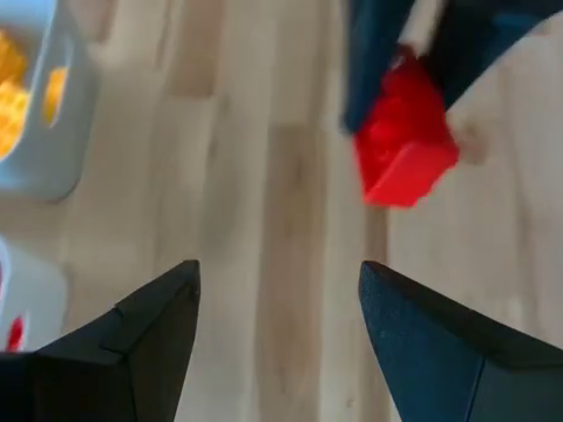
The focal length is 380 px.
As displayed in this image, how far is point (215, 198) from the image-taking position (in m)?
0.267

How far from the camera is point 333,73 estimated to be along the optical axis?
0.299 m

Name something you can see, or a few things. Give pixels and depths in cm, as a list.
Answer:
- block (407,145): 13.0 cm

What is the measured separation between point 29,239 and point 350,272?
22.3cm

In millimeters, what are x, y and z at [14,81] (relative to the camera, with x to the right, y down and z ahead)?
(-200, -97, 268)

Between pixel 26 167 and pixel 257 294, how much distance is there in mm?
159

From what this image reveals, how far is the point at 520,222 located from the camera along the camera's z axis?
0.274 meters

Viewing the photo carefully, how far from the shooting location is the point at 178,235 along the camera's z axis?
25.8 cm

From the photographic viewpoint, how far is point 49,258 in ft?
0.817

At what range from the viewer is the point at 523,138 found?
0.291m

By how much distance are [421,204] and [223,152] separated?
145mm

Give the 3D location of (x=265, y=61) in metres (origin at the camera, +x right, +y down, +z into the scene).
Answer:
(-0.013, -0.117, 0.298)

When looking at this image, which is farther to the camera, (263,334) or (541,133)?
(541,133)

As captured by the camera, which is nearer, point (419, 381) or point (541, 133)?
point (419, 381)

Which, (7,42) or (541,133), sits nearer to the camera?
(7,42)

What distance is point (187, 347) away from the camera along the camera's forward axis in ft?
0.291

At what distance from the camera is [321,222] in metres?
0.266

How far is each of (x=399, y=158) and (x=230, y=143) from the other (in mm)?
168
